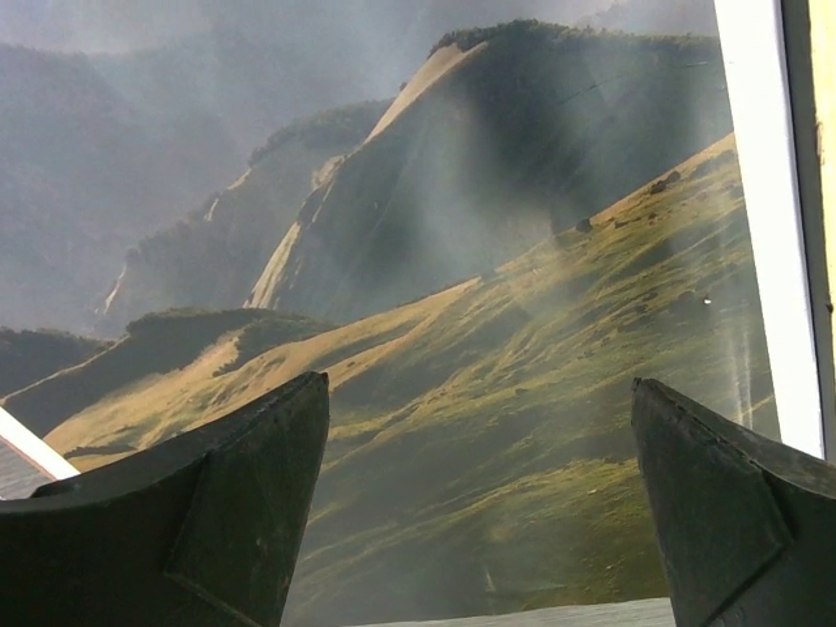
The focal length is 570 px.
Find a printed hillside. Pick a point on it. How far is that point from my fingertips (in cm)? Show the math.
Where the fingertips would meet: pixel (478, 385), depth ≈ 14.9 cm
Printed hillside: pixel (536, 120), depth ≈ 13.5 cm
Ahead = object depth - fingertip depth = 13.5 - 14.9 = -1.4 cm
Right of the fingertips ≈ 1.4 cm
Down from the fingertips ≈ -6.5 cm
Straight-line distance = √(ahead² + right² + down²) = √((-1.4)² + 1.4² + (-6.5)²) = 6.8 cm
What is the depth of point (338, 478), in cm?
22.8
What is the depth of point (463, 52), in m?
0.127
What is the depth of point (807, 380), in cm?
17.4
